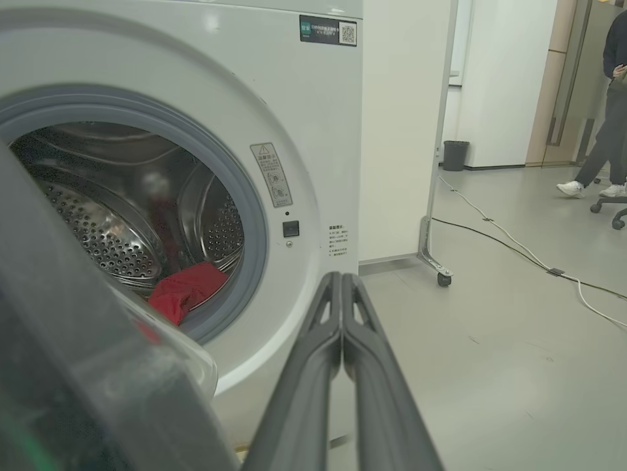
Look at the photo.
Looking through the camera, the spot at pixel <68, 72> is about 313 mm away.
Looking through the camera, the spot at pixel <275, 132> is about 375 mm away.
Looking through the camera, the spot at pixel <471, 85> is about 2897 mm away.
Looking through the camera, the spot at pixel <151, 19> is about 302 mm away.
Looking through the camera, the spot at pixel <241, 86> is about 341 mm away.
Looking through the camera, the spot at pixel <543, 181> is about 2844 mm away.
